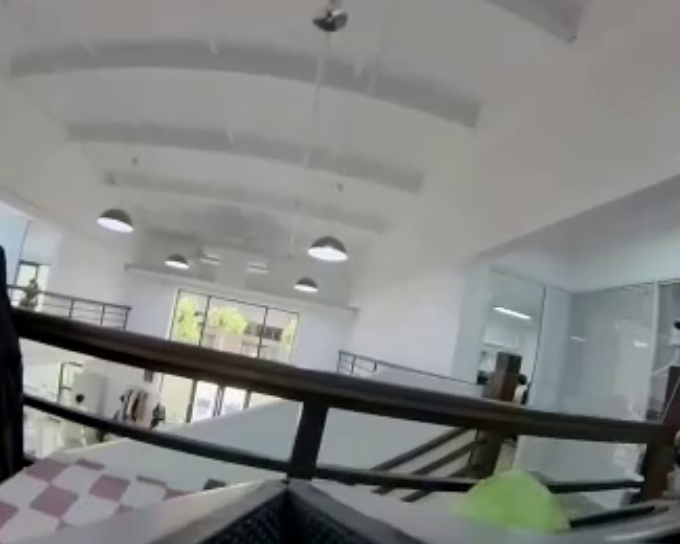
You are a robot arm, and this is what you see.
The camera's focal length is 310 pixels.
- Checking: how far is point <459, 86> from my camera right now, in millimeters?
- Around 2947 mm
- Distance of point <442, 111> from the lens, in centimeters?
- Around 318.5 cm
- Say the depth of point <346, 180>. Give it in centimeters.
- Around 460.4 cm
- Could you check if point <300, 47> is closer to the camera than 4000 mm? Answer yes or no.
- Yes
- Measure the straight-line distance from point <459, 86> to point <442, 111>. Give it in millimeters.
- Around 309 mm
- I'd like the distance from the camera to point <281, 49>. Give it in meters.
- Around 2.821 m
